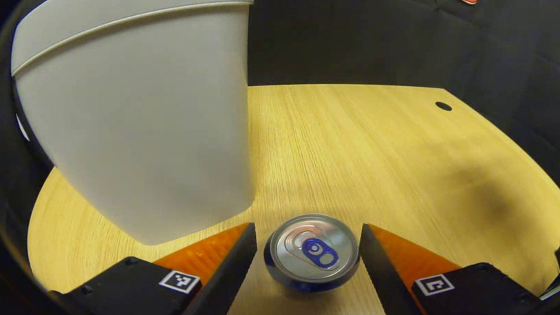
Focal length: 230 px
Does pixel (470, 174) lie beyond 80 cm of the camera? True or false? false
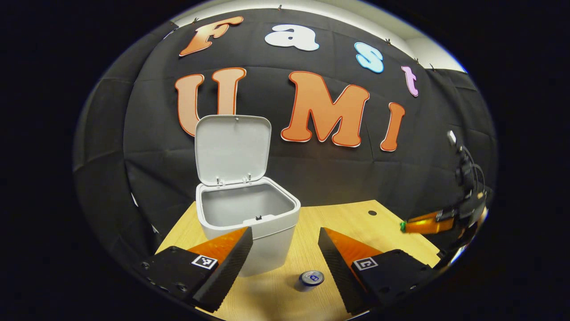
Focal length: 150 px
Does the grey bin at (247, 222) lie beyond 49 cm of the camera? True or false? false
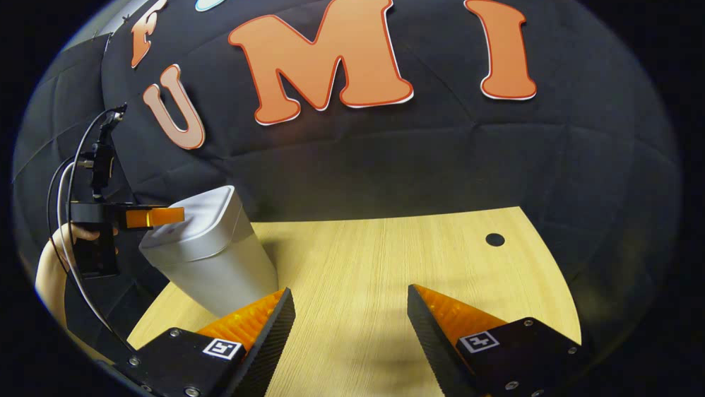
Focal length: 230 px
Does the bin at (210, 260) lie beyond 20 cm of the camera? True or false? true
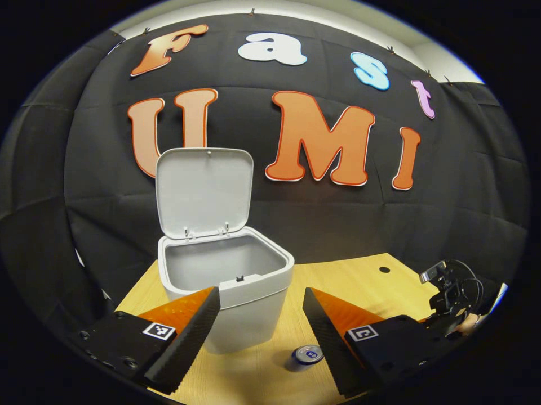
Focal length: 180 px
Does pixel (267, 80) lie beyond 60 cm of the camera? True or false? false
